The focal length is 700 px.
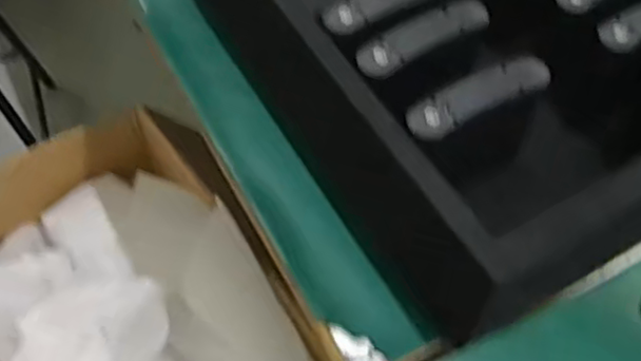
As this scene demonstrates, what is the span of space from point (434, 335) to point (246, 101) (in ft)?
0.928

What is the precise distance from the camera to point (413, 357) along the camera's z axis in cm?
53.1

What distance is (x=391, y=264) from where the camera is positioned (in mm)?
576

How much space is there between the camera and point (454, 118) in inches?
19.87

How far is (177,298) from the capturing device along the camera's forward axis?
96.8 cm

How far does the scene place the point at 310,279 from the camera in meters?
0.591

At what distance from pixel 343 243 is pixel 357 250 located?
0.046ft

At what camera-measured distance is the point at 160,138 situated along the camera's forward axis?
3.822 feet

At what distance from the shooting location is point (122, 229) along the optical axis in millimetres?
1079

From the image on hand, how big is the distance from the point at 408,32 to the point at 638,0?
211 mm

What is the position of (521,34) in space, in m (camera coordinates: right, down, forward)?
(0.174, -0.126, 0.591)

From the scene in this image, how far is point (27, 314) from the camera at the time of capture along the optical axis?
981mm

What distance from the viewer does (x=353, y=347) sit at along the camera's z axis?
1.746ft

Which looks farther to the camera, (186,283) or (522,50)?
(186,283)

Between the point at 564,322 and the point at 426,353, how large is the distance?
23.3cm

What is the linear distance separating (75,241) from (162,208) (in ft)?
0.734

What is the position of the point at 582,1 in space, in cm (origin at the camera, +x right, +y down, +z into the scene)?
(22.8, -15.5, 59.1)

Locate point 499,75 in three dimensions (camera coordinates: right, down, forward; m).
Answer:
(0.139, -0.082, 0.533)

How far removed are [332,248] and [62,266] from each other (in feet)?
1.804
